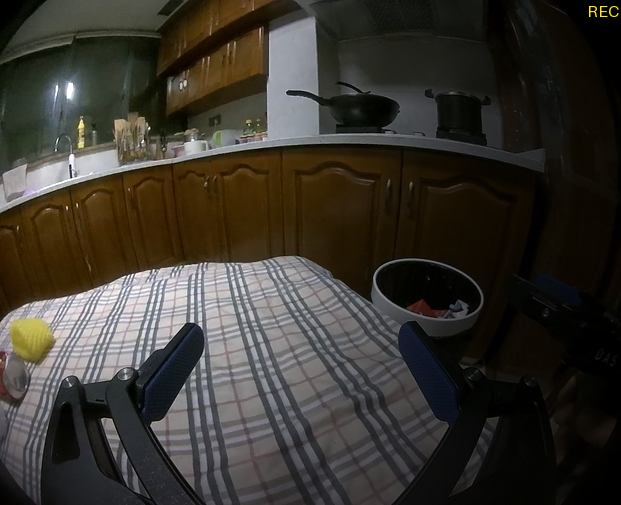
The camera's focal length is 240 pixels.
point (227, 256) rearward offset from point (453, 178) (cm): 70.3
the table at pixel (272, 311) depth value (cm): 35.3
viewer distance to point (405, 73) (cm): 92.1
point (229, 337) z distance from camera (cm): 29.7
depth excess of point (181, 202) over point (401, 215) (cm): 67.3
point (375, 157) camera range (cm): 68.5
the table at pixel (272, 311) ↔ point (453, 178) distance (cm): 62.6
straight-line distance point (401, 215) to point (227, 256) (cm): 92.9
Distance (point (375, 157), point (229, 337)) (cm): 65.9
